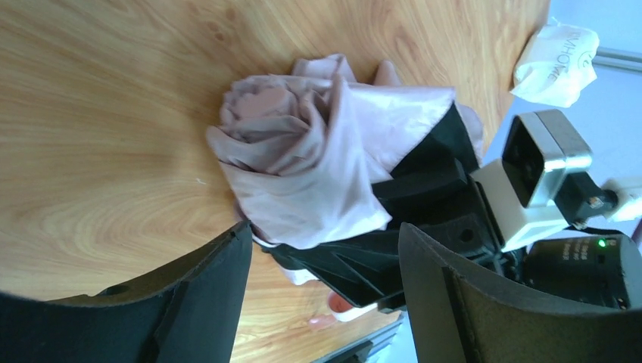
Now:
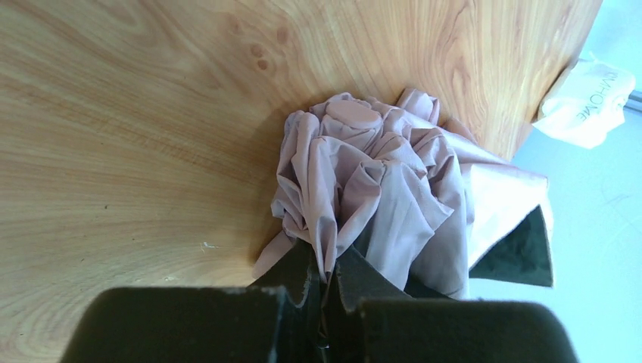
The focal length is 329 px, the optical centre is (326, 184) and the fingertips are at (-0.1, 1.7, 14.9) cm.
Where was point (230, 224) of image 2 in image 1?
[214, 164]
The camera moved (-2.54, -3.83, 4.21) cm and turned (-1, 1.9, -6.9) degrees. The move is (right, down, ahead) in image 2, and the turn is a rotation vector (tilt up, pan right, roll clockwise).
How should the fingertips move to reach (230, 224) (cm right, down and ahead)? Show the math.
Same point in image 1: (214, 164)
Lens distortion: small
Without the rotation = (214, 164) rotated by (1, -1.9, 6.9) degrees = (205, 144)
Disparity in y = 144 - 224 = -80 px
Pixels from centre = 144 - 184 = -40 px
Depth = (focal length * move down - pixels from centre * move ahead) / disparity = (329 * (-3.83) - (-40) * 4.21) / (-80) = (-1260.07 - (-168.4)) / (-80) = -1091.67 / (-80) = 13.6 cm
Right of the camera = (x - centre x) * depth / focal length = (230 - 326) * 13.6 / 329 = -4.0 cm
Down from the camera = (y - centre y) * depth / focal length = (224 - 184) * 13.6 / 329 = 1.7 cm
Offset = (right, down, depth) - fingertips = (-4.0, 1.7, 13.6) - (-0.1, 1.7, 14.9) = (-3.9, 0.0, -1.3) cm
Is that point where the fingertips would close? maybe
